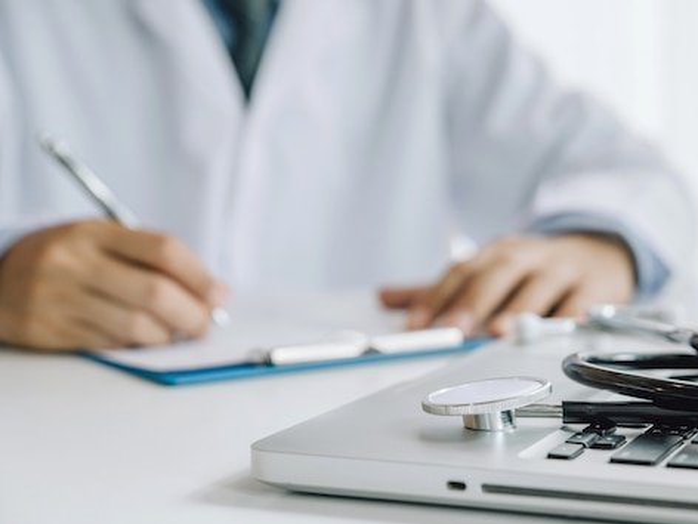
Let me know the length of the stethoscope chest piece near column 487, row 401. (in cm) 5.2 cm
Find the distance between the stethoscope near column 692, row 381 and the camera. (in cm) 75.2 cm
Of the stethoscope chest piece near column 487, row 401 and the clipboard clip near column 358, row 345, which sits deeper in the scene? the clipboard clip
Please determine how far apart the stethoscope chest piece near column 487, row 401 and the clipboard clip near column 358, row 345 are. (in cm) 32.9 cm
